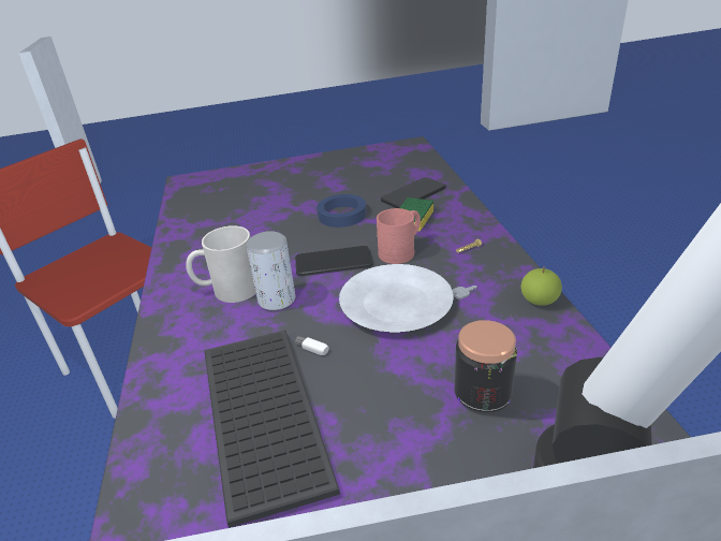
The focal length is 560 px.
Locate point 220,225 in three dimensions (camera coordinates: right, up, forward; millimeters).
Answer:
(-308, 98, 1201)

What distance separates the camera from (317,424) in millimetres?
712

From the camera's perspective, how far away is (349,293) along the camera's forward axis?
941 millimetres

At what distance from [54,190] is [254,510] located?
1.72 m

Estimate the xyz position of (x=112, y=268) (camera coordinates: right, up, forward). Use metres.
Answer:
(-0.893, 0.006, 1.935)

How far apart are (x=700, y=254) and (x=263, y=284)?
61.9cm

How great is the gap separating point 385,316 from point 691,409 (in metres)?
1.45

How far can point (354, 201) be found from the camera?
3.977 ft

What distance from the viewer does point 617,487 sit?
47.7 centimetres

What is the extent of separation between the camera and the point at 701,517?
0.53 m

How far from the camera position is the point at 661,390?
1.669ft

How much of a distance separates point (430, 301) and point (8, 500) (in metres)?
1.61

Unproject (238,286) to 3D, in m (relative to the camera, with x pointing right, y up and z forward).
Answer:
(-0.211, -0.027, 0.947)

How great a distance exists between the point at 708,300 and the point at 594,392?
0.15m

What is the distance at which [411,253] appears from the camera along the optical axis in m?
1.03

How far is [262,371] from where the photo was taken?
2.594 ft

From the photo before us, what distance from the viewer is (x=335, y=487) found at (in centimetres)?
63.3
